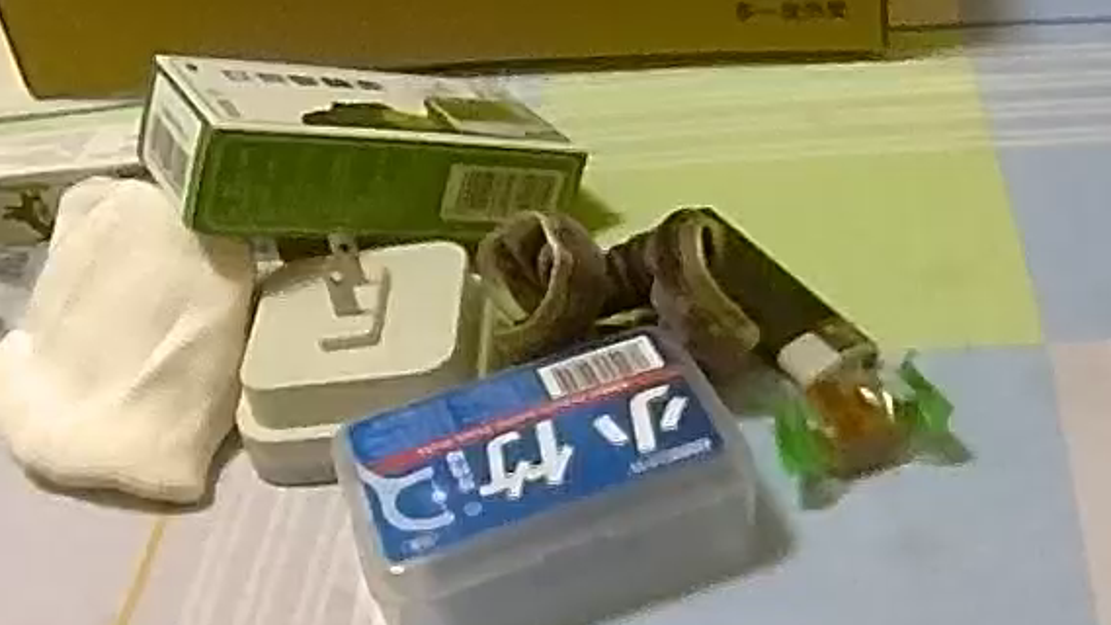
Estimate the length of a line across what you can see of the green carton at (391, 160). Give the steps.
True size ≈ 12.6 cm
Edge pixels: (139, 143), (583, 174)
Size in the image = √((583 - 139)² + (174 - 143)²) = 445 px
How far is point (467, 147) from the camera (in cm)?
39.2
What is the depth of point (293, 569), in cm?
33.8
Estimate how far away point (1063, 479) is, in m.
0.335
